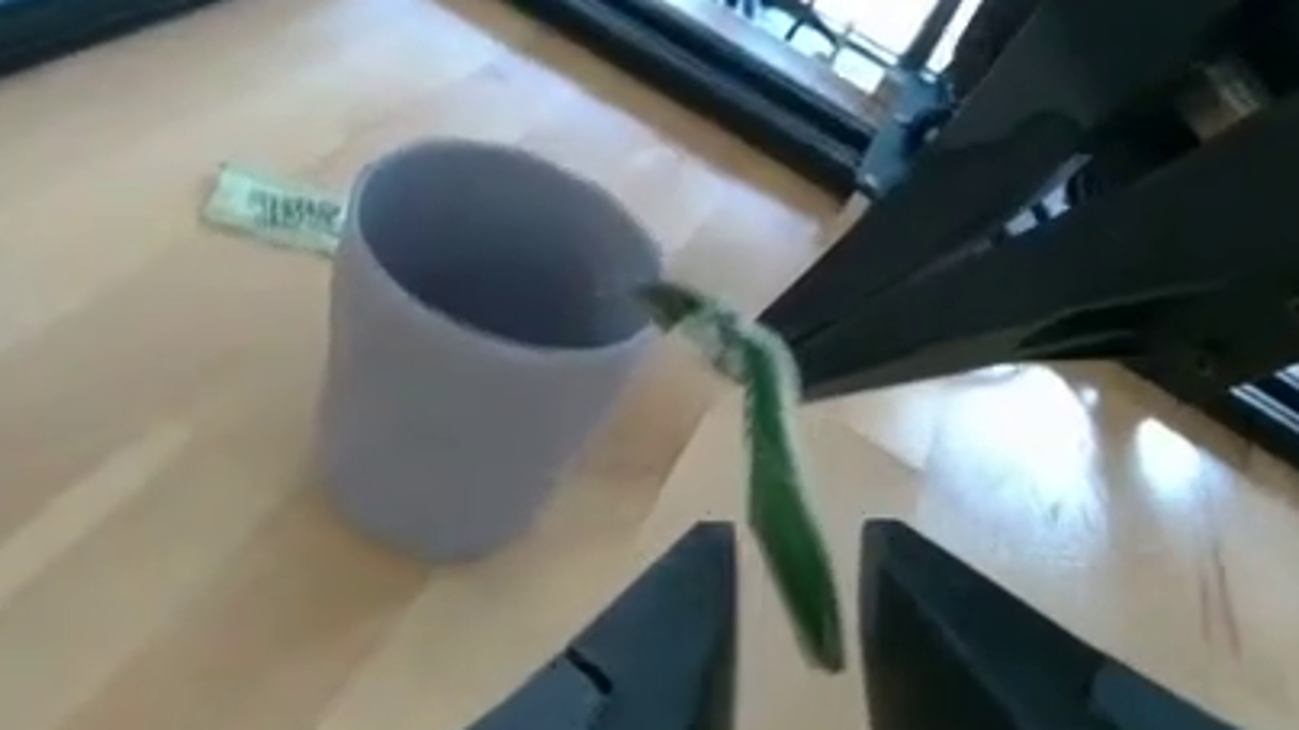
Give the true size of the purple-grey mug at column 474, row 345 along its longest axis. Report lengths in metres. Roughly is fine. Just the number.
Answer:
0.12
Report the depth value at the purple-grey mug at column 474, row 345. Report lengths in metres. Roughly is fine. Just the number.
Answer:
0.25
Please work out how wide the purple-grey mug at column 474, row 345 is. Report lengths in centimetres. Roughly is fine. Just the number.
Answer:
8
